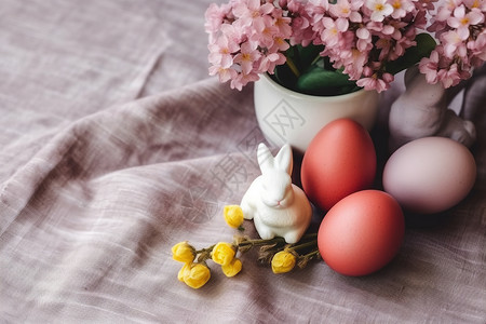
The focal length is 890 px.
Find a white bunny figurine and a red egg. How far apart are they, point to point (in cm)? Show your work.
White bunny figurine: at (277, 198), depth ~ 52.9 cm
Red egg: at (338, 163), depth ~ 54.5 cm
Difference across the image ~ 4.3 cm
Depth difference = 54.5 - 52.9 = 1.6 cm
Total distance = sqrt(difference across the image**2 + depth difference**2) = sqrt(4.3**2 + 1.6**2) = 4.6 cm
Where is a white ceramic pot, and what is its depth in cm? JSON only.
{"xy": [307, 112], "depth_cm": 57.7}
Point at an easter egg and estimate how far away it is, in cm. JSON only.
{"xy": [430, 174], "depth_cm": 54.4}
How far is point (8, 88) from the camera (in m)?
0.684
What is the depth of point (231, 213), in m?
0.562
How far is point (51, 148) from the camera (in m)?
0.613
